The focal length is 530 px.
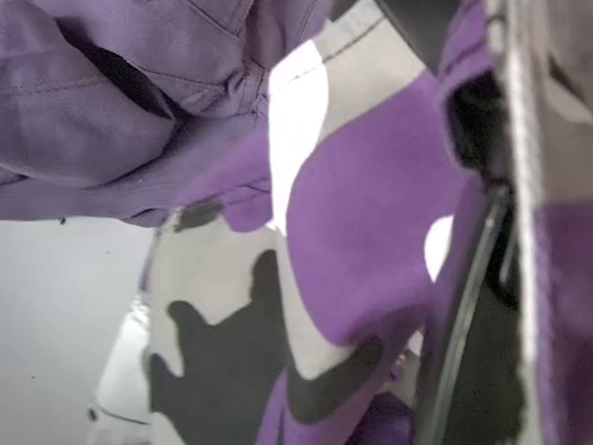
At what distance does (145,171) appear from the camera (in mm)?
400

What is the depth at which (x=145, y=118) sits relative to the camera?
1.296ft

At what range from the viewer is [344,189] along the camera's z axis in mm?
111

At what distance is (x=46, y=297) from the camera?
0.409 meters

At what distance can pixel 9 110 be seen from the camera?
35.5 centimetres

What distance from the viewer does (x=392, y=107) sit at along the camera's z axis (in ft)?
0.335

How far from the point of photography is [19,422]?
14.88 inches

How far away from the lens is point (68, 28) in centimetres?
38.5

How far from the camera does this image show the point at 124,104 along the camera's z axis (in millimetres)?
388
